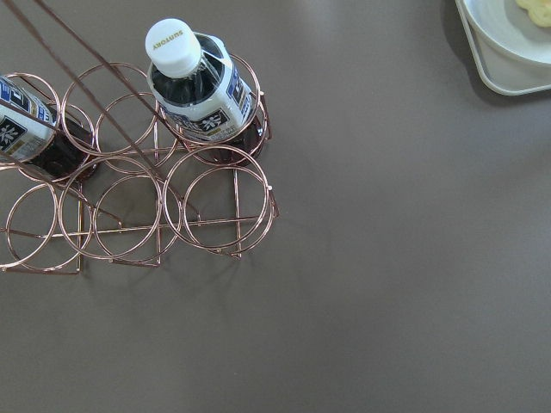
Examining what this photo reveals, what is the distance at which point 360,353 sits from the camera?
402 millimetres

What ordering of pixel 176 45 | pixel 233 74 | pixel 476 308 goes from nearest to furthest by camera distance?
pixel 176 45, pixel 233 74, pixel 476 308

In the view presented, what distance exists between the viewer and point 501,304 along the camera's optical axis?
40.3cm

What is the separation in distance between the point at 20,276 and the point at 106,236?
10.4 cm

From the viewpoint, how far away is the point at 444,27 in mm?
467

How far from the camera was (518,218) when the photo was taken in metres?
0.418

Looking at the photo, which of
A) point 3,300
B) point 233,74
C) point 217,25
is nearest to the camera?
point 233,74

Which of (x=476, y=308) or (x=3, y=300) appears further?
(x=3, y=300)

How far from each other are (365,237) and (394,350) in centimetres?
11.7

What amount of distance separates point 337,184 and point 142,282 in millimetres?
236

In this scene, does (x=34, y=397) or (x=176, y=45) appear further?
(x=34, y=397)

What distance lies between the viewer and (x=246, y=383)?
40.3cm

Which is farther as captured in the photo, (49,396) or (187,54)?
(49,396)

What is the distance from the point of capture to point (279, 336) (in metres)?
0.411

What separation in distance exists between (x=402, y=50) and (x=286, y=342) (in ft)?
1.156

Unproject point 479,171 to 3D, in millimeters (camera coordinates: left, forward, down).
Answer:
(-219, 431, -40)

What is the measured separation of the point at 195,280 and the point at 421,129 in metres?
0.298

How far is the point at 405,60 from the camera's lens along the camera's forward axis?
462mm

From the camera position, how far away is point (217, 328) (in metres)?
0.416

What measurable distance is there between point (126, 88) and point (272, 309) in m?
0.309

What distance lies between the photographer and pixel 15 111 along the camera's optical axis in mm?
303

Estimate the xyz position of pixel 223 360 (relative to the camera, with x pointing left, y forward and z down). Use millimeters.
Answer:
(54, 409, 156)

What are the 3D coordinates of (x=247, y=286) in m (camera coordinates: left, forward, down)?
(0.030, 0.423, 0.082)
